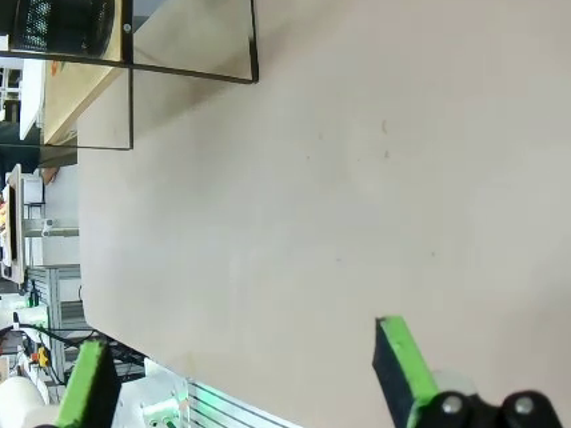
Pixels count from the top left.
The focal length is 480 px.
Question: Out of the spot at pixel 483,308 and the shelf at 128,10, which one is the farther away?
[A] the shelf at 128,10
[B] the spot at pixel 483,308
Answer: [A] the shelf at 128,10

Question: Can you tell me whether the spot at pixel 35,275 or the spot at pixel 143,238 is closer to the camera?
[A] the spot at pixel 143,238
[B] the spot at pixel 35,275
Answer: [A] the spot at pixel 143,238

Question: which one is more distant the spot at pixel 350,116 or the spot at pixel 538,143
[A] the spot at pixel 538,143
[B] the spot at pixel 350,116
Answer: [B] the spot at pixel 350,116

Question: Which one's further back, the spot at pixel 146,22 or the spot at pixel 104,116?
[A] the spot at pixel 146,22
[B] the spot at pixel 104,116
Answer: [B] the spot at pixel 104,116

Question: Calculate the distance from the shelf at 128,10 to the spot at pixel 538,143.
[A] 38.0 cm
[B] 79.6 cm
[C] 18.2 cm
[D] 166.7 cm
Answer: [A] 38.0 cm

